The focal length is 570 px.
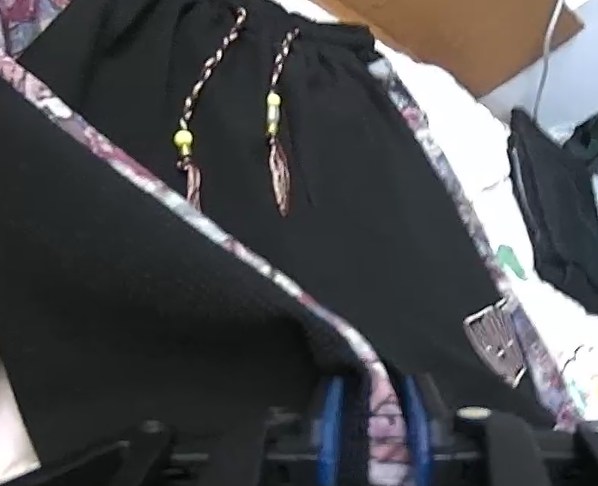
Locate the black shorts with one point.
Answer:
(196, 191)

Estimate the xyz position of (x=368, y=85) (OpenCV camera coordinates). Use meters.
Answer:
(0.064, -0.150, 0.518)

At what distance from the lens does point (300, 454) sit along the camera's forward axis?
95mm

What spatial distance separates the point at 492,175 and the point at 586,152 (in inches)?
29.01

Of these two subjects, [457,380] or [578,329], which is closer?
[457,380]

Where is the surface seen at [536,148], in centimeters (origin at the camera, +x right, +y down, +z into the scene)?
(34.8, -14.3, 77.0)

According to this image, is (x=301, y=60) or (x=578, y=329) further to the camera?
(x=578, y=329)

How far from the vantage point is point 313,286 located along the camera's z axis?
1.202ft

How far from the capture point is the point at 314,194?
0.414 m

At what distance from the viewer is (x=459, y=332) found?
44.7 cm

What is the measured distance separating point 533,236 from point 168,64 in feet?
1.704

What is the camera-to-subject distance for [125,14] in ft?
1.158

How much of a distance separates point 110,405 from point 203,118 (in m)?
0.232

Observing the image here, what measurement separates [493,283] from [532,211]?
0.229m

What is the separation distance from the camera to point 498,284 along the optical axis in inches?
21.56

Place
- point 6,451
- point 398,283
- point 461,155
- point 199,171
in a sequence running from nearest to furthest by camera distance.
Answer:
point 6,451
point 199,171
point 398,283
point 461,155

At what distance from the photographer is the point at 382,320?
1.261 ft

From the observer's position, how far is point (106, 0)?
0.330 metres
